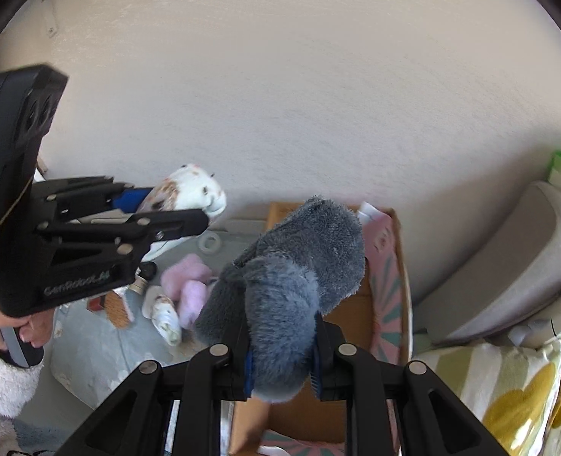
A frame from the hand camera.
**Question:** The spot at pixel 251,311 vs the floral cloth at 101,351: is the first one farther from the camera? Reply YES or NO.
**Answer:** NO

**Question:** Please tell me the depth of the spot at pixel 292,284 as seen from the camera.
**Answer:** 3.6 inches

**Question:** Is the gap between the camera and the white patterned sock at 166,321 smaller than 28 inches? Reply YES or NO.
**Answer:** YES

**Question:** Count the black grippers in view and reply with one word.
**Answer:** Two

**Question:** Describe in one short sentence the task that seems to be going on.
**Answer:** Soft fabric items that look like socks are being moved from the table into a box.

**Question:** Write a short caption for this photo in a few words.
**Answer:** Grey fabric held over an open box

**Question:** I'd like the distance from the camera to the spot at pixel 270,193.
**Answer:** 14.0 inches

